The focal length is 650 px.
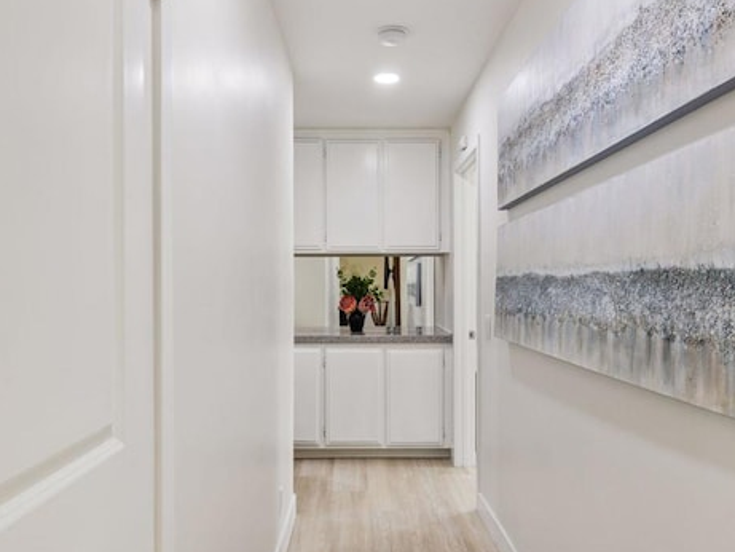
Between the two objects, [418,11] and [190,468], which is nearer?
[190,468]

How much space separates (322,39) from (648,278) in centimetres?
218

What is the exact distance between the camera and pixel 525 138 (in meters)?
2.42

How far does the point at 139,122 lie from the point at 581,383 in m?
1.45

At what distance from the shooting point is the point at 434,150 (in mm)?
4815

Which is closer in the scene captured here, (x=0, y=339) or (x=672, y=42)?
(x=0, y=339)

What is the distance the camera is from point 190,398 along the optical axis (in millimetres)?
1348

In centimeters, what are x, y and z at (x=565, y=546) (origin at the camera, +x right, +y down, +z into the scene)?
(63, 87, 207)

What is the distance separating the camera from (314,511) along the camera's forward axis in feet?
11.7

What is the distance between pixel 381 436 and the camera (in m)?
4.54

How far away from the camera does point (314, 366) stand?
14.9 ft

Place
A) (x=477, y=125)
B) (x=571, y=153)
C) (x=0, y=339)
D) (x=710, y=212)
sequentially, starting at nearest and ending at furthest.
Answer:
(x=0, y=339)
(x=710, y=212)
(x=571, y=153)
(x=477, y=125)

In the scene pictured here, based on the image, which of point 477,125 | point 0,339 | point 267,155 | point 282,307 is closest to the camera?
point 0,339

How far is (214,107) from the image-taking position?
1.61 meters

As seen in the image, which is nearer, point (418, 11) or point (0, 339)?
point (0, 339)

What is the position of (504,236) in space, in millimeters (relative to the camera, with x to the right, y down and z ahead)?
(569, -161, 2722)

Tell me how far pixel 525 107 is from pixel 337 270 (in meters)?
2.83

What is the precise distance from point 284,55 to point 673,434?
97.2 inches

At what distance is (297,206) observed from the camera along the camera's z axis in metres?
4.77

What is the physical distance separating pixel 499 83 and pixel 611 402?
1.89m

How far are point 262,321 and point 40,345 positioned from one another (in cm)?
171

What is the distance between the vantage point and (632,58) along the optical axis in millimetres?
1538

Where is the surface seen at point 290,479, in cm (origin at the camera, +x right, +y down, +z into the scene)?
(-40, 106, 339)
